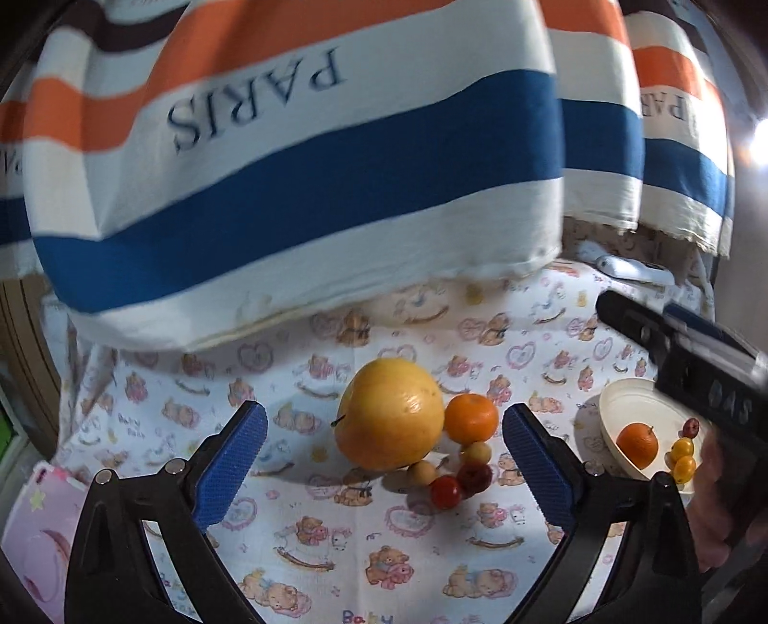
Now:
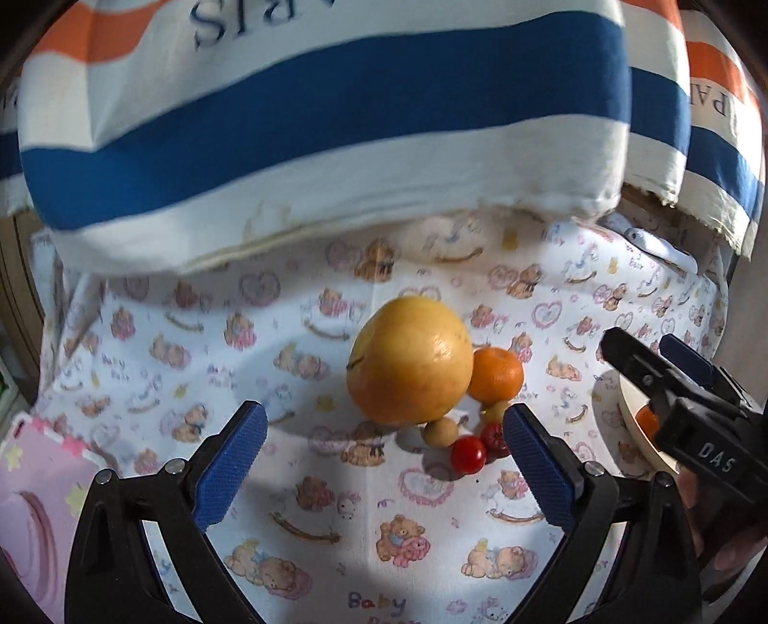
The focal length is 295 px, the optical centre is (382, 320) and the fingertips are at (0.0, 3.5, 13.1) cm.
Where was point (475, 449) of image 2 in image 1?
[452, 487]
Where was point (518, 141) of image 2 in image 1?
[456, 218]
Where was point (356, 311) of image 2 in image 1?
[342, 372]
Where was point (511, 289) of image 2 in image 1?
[482, 338]
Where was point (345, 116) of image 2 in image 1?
[309, 213]
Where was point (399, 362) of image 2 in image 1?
[374, 417]
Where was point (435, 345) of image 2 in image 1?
[404, 401]
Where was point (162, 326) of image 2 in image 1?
[172, 390]
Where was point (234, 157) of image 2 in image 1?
[222, 253]
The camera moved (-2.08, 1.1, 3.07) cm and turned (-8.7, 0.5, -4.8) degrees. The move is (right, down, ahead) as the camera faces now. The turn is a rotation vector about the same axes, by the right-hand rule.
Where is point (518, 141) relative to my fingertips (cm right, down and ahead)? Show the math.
In image 1: (456, 218)
Lens distortion: too large to triangulate
Depth by eye ≈ 11.2 cm
Right of the camera ≈ 6.6 cm
Down from the camera ≈ -8.6 cm
Offset = (right, down, depth) − fingertips = (6.6, -8.6, 11.2) − (0.0, 3.5, 13.1) = (6.6, -12.1, -1.9) cm
Between the fingers? no
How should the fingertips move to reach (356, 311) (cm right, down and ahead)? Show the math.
In image 1: (342, 372)
Lens distortion: too large to triangulate
Depth by eye ≈ 24.2 cm
Right of the camera = (x − centre x) × depth / focal length = (356 − 382) × 24.2 / 295 = -2.1 cm
Down from the camera = (y − centre y) × depth / focal length = (311 − 320) × 24.2 / 295 = -0.7 cm
Offset = (right, down, depth) − fingertips = (-2.1, -0.7, 24.2) − (0.0, 3.5, 13.1) = (-2.1, -4.2, 11.1) cm
Between the fingers? no
